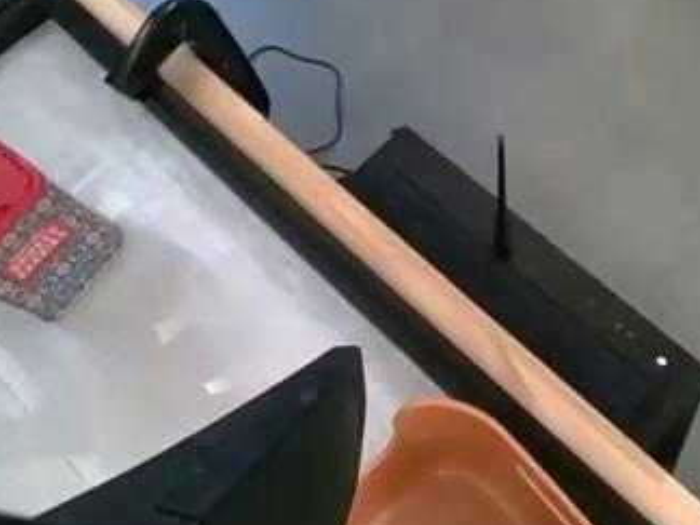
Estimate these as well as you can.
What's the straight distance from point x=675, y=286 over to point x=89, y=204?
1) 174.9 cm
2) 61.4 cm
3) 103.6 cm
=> 3) 103.6 cm
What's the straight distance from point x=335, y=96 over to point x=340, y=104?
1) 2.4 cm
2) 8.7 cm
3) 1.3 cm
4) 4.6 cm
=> 1) 2.4 cm
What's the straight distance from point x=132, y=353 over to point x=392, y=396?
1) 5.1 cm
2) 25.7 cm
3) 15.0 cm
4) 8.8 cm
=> 3) 15.0 cm
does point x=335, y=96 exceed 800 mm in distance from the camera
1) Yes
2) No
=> 1) Yes
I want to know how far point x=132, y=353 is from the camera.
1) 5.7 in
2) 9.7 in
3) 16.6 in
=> 3) 16.6 in
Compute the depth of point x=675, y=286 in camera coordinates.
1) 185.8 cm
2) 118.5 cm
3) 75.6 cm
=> 2) 118.5 cm
